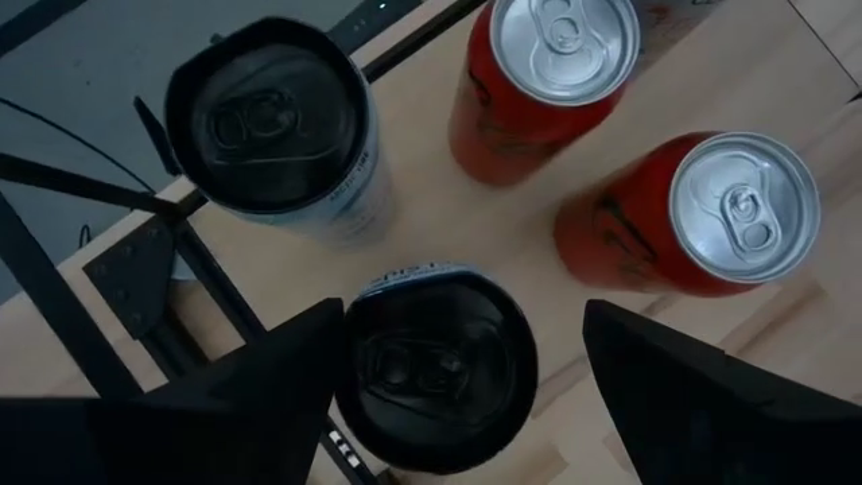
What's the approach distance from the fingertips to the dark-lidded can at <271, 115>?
Approximately 2.4 cm.
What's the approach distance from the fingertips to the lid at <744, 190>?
Approximately 5.3 cm.
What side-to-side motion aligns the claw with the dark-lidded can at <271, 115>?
Left 5.3 cm.
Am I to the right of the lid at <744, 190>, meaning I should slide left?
No.
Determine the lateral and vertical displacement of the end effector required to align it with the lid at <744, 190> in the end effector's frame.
Right 9.9 cm / up 2.2 cm.
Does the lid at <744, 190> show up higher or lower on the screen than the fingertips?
Higher.
